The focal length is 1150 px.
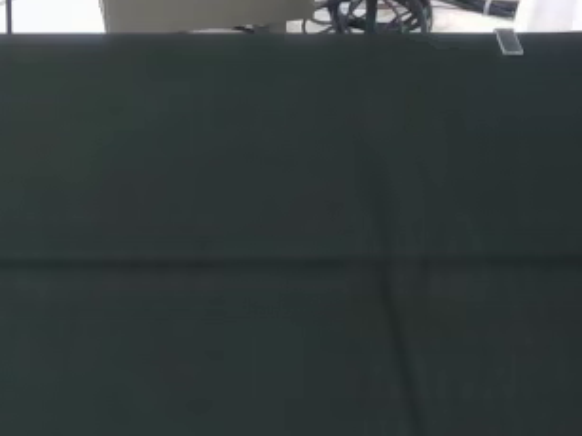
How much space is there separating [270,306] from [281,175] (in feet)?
0.514

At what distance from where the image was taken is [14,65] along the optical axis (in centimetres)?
101.4

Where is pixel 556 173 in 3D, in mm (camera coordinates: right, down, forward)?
(204, -34, 915)

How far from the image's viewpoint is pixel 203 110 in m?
0.969

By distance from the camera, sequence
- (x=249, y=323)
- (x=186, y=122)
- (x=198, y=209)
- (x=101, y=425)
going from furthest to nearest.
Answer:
(x=186, y=122), (x=198, y=209), (x=249, y=323), (x=101, y=425)

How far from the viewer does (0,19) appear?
2.446m

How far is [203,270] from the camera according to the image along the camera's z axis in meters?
0.798

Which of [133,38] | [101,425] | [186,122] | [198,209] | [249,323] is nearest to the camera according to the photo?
[101,425]

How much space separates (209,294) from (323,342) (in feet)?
0.286

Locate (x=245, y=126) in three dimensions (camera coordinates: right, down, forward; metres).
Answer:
(-0.037, -0.075, 0.953)

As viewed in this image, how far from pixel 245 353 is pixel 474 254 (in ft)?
0.639

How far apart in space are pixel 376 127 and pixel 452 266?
0.186 metres

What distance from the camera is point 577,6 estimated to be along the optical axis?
6.896ft

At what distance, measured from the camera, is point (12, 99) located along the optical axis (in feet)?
3.182

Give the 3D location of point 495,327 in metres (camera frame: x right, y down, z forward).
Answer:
(0.134, 0.072, 0.764)

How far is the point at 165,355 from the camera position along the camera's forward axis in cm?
72.5

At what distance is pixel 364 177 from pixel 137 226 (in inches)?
7.24

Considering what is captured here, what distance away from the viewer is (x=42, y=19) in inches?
95.17

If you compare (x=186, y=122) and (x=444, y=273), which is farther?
(x=186, y=122)

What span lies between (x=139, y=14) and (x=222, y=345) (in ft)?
4.748

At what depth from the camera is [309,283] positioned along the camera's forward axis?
0.790 metres

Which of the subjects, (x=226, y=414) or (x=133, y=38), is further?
(x=133, y=38)
